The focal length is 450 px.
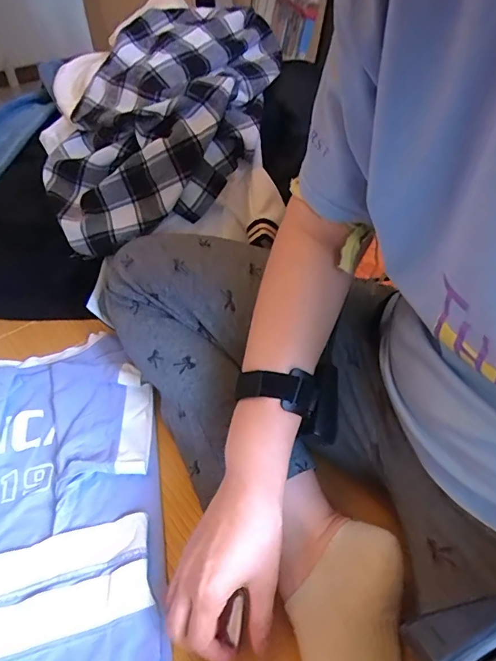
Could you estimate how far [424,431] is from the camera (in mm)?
349

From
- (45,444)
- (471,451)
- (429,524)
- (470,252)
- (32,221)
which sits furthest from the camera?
(32,221)

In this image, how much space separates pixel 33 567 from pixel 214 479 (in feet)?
0.610

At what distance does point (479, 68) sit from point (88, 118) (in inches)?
22.52

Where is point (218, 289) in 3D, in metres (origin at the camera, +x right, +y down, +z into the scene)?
(-0.032, -0.044, 0.483)

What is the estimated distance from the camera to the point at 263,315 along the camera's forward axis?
0.407 m

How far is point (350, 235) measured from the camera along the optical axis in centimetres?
36.7

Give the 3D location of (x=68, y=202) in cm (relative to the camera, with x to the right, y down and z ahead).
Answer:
(-26.1, -18.6, 65.5)

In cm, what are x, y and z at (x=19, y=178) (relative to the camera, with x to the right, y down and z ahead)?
(-37.6, -25.0, 73.9)

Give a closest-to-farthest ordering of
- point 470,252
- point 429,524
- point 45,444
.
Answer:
point 470,252, point 429,524, point 45,444

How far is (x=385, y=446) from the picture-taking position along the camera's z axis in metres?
0.416

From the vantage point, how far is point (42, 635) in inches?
15.10

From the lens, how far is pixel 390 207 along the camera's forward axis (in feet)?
0.978

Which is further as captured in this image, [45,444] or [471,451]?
[45,444]

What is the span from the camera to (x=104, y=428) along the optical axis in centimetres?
52.1

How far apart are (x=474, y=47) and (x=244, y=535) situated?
341mm

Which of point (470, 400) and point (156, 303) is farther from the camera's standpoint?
point (156, 303)

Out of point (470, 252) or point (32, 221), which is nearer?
point (470, 252)

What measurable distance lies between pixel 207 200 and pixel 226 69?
20.4 cm

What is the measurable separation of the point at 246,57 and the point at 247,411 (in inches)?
23.05

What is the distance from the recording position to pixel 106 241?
2.023 feet

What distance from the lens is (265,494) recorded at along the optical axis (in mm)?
357

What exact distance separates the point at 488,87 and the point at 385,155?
6.8 cm
